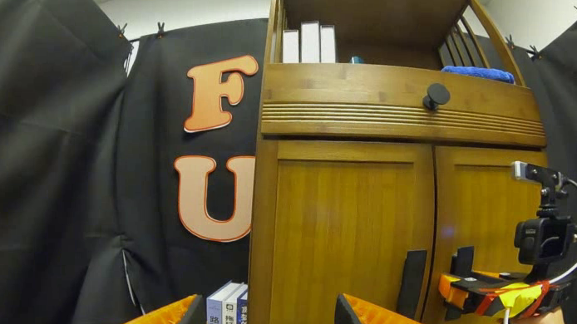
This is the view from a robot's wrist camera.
Input: Say the depth of the shoe cabinet seen at <341, 265>. Use inches. Number only.
Output: 13.9
Input: Say the depth of the point at <133, 241>. Use inches. Number only.
Output: 29.5
Input: Say the depth of the point at <288, 33>. Use inches. Number only.
Output: 21.5
